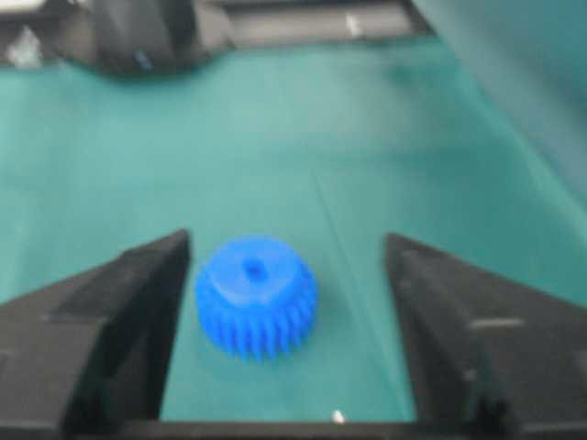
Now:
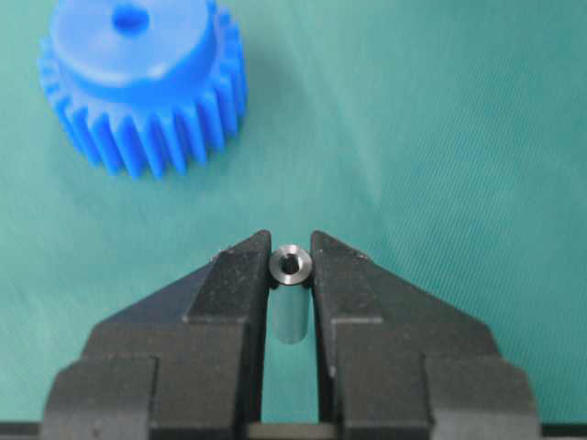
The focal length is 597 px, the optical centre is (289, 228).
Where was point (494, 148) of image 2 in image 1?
hidden
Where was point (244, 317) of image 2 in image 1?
on the gripper
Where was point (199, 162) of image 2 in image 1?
[285, 352]
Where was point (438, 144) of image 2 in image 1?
hidden
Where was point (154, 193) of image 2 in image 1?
[255, 369]
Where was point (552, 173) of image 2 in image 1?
hidden
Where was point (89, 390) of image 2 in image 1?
on the gripper
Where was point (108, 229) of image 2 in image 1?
[226, 389]
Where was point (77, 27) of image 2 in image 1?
[226, 268]
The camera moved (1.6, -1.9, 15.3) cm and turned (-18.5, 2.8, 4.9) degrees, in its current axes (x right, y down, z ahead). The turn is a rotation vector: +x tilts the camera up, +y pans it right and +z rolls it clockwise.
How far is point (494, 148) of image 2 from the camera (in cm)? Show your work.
In image 1: hidden, so can't triangulate
Depth by eye ≈ 24.6 cm
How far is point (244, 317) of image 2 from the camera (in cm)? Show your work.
In image 1: it moves with the camera, so can't triangulate
Depth by eye ≈ 10.0 cm
